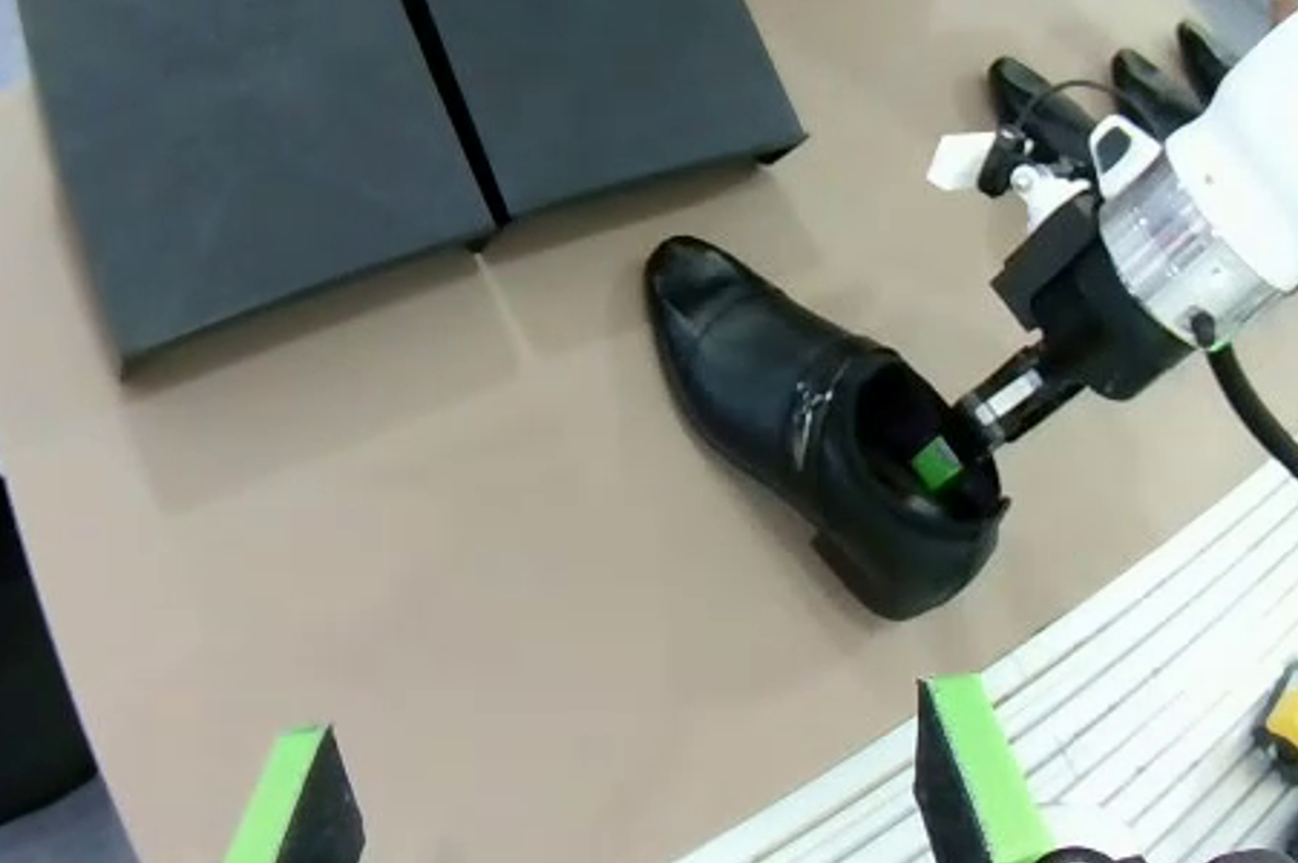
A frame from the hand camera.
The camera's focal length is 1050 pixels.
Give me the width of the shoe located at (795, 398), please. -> My estimate is 3.9 in.
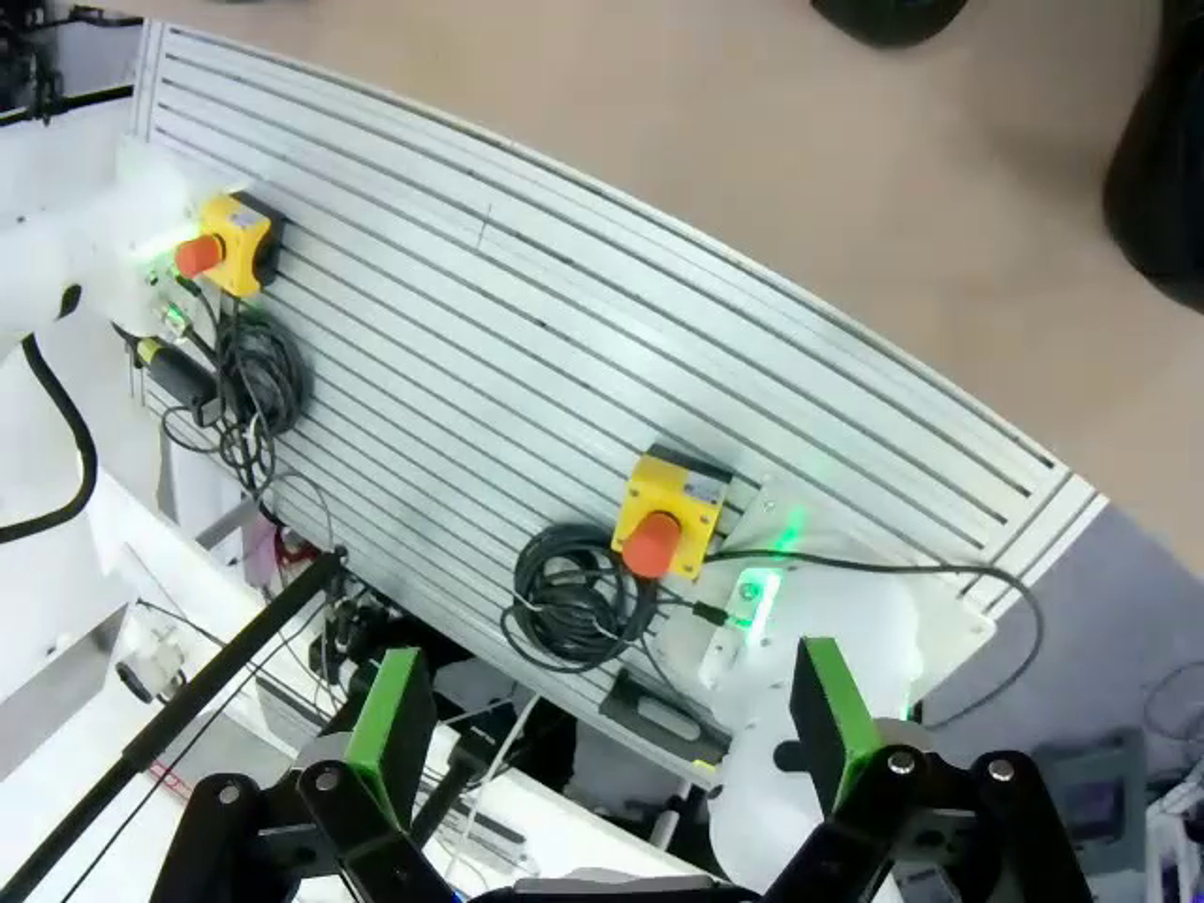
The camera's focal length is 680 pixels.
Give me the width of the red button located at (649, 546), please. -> My estimate is 1.3 in.
